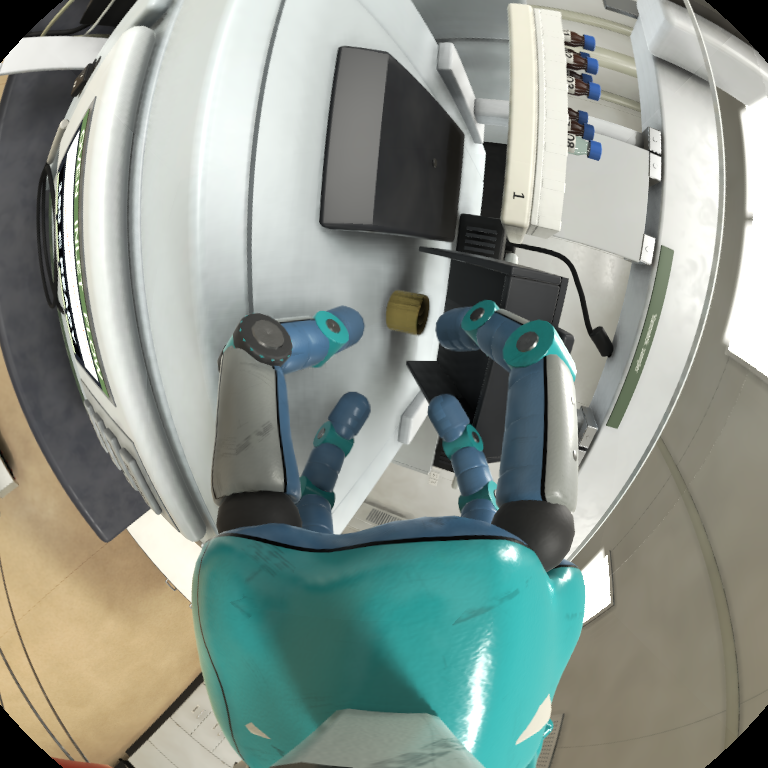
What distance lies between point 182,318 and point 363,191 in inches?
3.35

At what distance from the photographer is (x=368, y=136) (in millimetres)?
95

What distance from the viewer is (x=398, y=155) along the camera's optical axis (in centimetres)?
11.1

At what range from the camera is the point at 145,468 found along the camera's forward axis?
4.59 inches

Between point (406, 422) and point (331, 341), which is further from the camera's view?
point (406, 422)

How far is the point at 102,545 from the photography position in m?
0.862

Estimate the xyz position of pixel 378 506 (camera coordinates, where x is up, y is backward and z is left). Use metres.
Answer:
(-1.468, -3.413, 0.066)

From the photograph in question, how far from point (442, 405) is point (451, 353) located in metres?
0.104

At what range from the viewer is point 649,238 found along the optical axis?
201 mm

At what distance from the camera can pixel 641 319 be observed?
0.236 m

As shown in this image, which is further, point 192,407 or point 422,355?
point 422,355

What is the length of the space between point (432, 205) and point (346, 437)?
0.462ft

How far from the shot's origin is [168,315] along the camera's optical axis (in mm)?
82

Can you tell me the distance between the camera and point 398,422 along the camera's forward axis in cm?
30.5

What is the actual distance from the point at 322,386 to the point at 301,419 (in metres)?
0.021

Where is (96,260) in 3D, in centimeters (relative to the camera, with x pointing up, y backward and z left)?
(4.6, -6.9, 10.7)

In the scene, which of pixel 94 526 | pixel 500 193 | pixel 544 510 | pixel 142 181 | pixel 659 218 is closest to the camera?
pixel 544 510

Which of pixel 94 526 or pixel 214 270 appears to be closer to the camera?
pixel 214 270

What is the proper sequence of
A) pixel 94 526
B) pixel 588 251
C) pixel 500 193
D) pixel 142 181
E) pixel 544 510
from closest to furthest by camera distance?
pixel 544 510 < pixel 142 181 < pixel 94 526 < pixel 500 193 < pixel 588 251

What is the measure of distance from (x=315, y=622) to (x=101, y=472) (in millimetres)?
616

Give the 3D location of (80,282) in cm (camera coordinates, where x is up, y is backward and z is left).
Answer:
(4.4, -7.7, 13.1)

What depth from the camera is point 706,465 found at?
27.68 inches

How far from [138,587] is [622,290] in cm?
360.8
